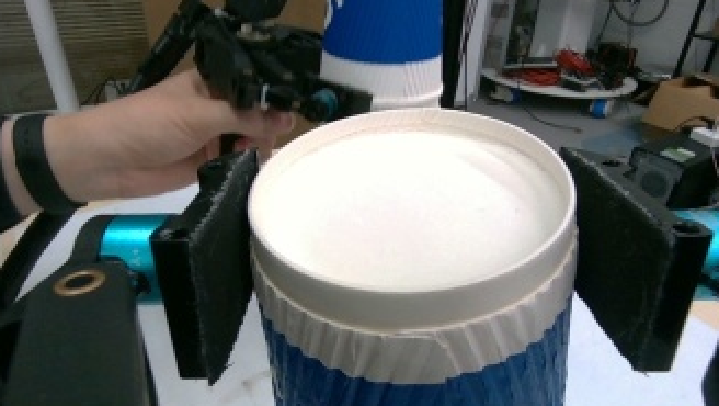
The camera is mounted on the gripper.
In the actual world, point (549, 222) is how far from point (36, 84)? Give it in mm. Roughly is fine. Answer in JSON.

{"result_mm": 2643}

Is point (80, 205) at less than 200 mm from the camera? Answer in JSON.

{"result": false}

Check whether the distance from the camera to point (123, 130) exceeds 700 mm. Answer in JSON.

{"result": false}

Looking at this photo, what's the depth of point (549, 222)? Give it in mm. Roughly is fine. Answer in JSON.

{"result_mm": 82}

